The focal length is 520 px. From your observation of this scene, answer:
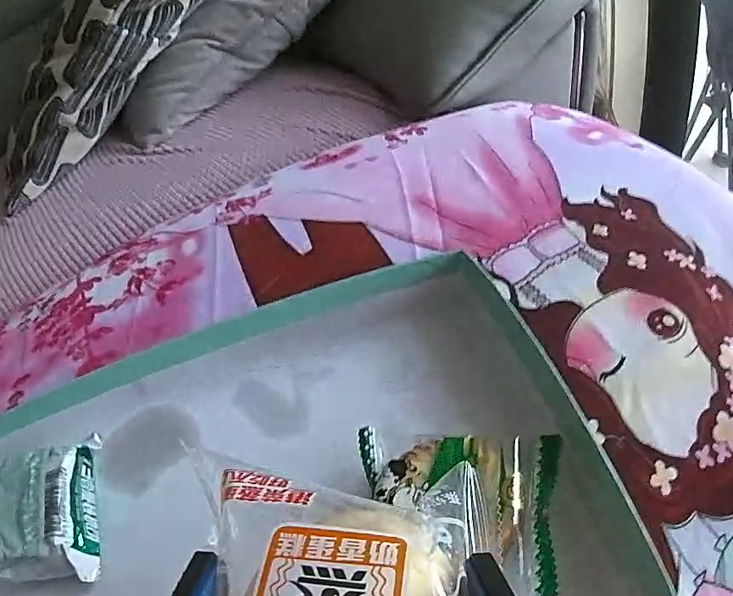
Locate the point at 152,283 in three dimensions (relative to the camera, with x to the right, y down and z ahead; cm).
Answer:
(-14.1, -1.4, 32.7)

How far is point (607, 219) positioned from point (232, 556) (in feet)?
0.956

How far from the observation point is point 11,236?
0.435m

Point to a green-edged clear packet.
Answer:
[463,481]

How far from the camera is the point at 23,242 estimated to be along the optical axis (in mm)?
425

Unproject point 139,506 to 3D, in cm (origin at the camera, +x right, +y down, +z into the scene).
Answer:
(-10.4, 9.1, 20.7)

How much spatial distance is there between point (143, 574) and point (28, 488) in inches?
2.77

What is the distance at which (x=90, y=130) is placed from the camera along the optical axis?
1.523 ft

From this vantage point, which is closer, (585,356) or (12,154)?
(585,356)

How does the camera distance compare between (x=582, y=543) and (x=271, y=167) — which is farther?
(x=271, y=167)

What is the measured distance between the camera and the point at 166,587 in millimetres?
177

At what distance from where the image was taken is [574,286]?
0.264m

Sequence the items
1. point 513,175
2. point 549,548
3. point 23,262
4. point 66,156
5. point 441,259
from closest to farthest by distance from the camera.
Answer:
point 549,548 → point 441,259 → point 513,175 → point 23,262 → point 66,156

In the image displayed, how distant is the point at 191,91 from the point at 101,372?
0.349 metres

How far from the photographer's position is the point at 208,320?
0.949ft

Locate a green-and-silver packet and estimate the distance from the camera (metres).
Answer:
(48, 520), 0.178 metres

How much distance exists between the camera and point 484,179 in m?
0.352

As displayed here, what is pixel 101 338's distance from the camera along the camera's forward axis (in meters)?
0.297

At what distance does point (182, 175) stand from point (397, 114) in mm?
206
